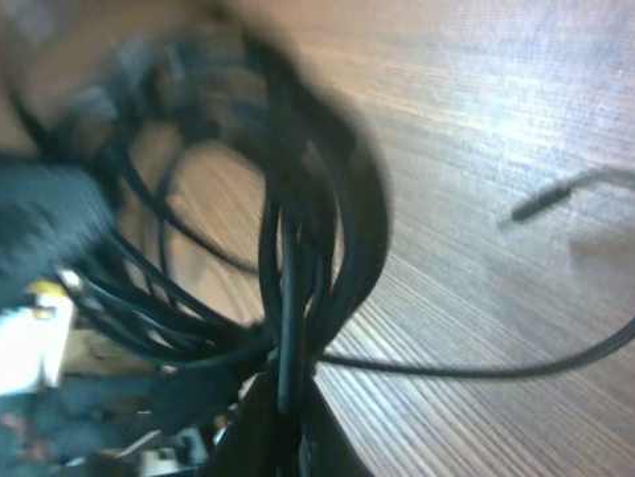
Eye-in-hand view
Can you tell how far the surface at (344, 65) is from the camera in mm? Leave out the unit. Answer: 359
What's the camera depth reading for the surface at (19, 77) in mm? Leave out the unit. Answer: 594
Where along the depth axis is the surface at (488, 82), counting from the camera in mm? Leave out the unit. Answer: 254
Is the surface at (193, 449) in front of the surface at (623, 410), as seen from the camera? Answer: no
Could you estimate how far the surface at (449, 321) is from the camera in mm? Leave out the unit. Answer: 253
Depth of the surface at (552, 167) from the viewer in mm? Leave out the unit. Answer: 220
